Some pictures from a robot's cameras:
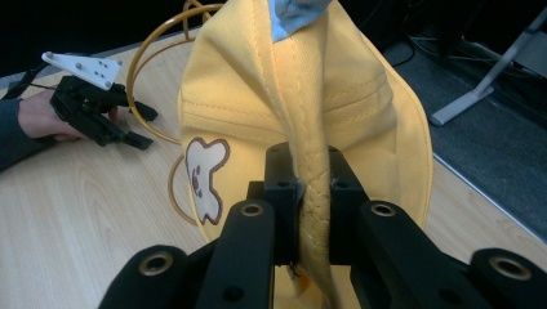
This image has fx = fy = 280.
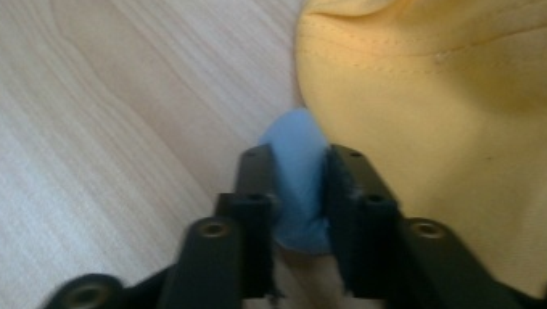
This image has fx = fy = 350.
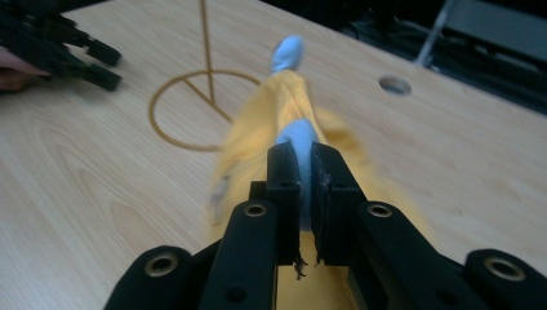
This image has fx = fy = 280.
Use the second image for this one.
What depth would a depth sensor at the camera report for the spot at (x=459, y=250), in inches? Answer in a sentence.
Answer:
The z-distance from the camera to the spot at (x=459, y=250) is 2.5 inches.
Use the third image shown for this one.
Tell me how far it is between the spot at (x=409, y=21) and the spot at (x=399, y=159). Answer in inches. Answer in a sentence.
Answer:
The distance separating the spot at (x=409, y=21) and the spot at (x=399, y=159) is roughly 79.3 inches.
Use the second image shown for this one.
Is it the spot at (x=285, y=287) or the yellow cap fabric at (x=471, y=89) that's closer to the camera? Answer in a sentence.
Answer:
Comparing the spot at (x=285, y=287) with the yellow cap fabric at (x=471, y=89), the nearer to the camera is the spot at (x=285, y=287).
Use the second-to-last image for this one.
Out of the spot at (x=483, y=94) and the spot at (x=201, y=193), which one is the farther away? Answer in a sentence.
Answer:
Of the spot at (x=483, y=94) and the spot at (x=201, y=193), the one with the larger depth is the spot at (x=483, y=94).
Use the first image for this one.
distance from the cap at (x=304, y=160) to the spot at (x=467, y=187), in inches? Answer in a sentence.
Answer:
As the crow flies, the cap at (x=304, y=160) to the spot at (x=467, y=187) is 18.5 inches.
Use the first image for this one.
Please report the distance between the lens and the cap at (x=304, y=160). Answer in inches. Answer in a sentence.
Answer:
The z-distance from the camera to the cap at (x=304, y=160) is 3.3 inches.
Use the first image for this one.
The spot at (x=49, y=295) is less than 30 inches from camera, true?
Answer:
yep
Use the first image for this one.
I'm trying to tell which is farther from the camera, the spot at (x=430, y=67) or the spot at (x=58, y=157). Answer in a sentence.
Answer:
For the spot at (x=430, y=67) versus the spot at (x=58, y=157), the deeper object is the spot at (x=430, y=67).
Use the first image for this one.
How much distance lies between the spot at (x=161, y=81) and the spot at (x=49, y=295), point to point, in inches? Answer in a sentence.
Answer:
The distance from the spot at (x=161, y=81) to the spot at (x=49, y=295) is 14.9 inches.
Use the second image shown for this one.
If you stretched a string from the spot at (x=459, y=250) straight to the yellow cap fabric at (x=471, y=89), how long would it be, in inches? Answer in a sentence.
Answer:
A string stretched from the spot at (x=459, y=250) to the yellow cap fabric at (x=471, y=89) would measure 3.7 inches.
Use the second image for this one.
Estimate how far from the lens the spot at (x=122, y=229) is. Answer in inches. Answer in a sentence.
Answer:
The spot at (x=122, y=229) lies at roughly 4.1 inches from the camera.
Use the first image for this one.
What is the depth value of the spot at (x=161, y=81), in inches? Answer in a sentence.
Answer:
The distance between the lens and the spot at (x=161, y=81) is 21.4 inches.
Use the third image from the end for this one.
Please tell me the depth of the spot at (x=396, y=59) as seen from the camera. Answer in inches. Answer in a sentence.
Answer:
From where the picture was taken, the spot at (x=396, y=59) is about 66.0 inches away.
